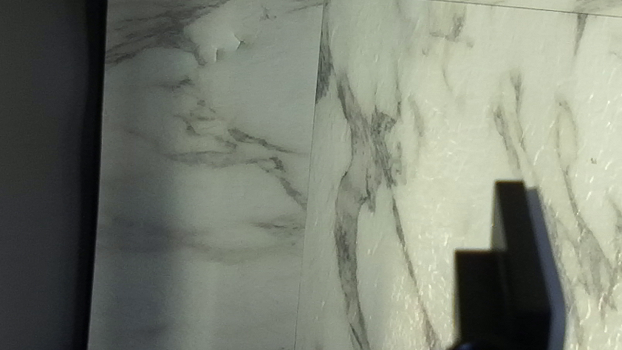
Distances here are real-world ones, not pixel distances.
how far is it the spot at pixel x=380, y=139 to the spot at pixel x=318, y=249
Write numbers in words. Four inches
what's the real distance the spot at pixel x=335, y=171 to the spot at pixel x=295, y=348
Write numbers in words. Five inches
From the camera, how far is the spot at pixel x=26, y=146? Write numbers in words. Twenty-two inches
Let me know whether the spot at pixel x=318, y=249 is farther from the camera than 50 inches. No
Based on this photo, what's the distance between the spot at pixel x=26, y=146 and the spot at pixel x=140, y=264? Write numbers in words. Five inches
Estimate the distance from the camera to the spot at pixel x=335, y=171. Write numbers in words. Twenty-three inches
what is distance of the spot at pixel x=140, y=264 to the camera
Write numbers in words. Twenty-four inches
